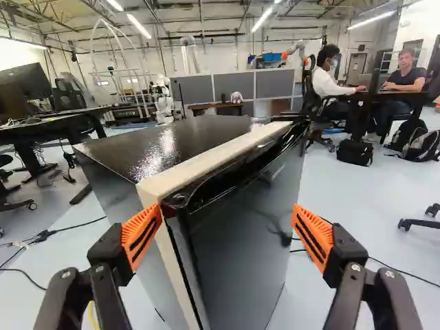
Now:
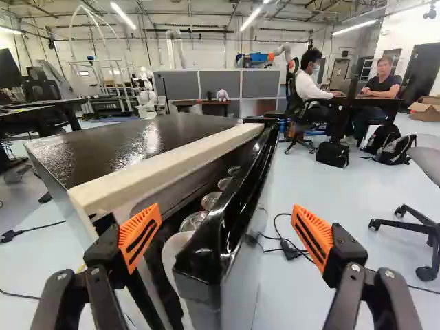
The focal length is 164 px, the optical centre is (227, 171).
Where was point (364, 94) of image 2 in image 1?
[386, 88]
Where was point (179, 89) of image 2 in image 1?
[194, 93]
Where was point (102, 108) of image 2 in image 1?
[122, 115]
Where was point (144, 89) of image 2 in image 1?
[162, 95]
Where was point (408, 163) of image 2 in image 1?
[437, 159]
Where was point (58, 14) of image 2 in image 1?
[79, 29]
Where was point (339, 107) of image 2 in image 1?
[360, 103]
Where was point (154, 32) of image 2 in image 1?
[168, 40]
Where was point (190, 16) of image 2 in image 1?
[202, 22]
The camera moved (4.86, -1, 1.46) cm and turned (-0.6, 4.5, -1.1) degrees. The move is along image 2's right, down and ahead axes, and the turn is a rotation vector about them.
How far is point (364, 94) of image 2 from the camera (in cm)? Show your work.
In image 1: (386, 88)
Lens distortion: small
Without the rotation = (386, 88) rotated by (0.6, -4.5, 1.1) degrees = (365, 94)
Shift in x = 365 - 364 = 1 px, too small to triangulate
Estimated depth: about 225.3 cm
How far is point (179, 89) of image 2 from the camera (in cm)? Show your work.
In image 1: (194, 93)
Lens distortion: small
Without the rotation = (194, 93) rotated by (0.6, -4.5, 1.1) degrees = (182, 89)
Shift in x = 182 - 179 = 3 px, too small to triangulate
Estimated depth: about 313.2 cm
